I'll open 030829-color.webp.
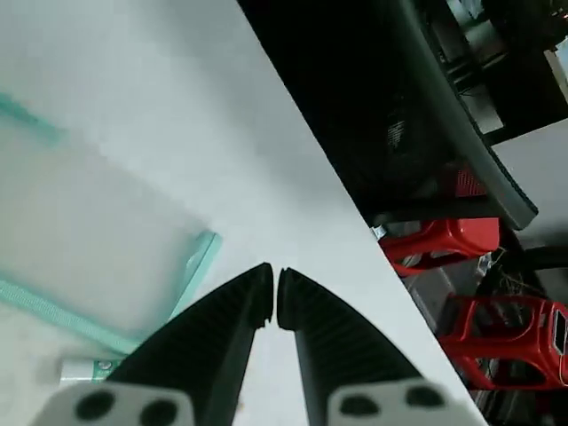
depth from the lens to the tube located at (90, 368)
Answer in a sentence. It's about 30.5 centimetres away.
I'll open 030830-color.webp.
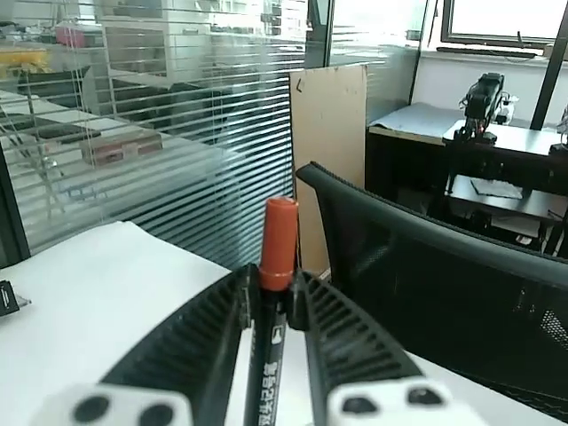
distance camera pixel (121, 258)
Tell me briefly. About 66.9 centimetres.
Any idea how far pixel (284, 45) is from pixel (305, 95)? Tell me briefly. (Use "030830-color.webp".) About 14.7 centimetres apart.
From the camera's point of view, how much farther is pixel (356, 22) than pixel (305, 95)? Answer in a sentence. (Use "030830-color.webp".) The gap is 25.3 centimetres.
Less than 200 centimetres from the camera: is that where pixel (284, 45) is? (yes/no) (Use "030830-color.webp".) yes
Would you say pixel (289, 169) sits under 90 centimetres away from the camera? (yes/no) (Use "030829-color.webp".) yes
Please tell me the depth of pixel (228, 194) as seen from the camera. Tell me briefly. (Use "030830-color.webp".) Somewhere near 104.8 centimetres.
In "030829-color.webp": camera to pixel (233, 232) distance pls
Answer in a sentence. Pixel (233, 232) sits about 41.1 centimetres away.
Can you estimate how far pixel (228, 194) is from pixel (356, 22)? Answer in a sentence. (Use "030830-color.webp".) The distance is about 73.9 centimetres.
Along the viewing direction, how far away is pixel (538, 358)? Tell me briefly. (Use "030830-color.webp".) Maybe 48.7 centimetres.
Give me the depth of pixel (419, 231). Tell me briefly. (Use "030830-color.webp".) 44.4 centimetres, roughly.
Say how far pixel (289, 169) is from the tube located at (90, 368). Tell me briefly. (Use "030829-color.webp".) Roughly 28.3 centimetres in a straight line.
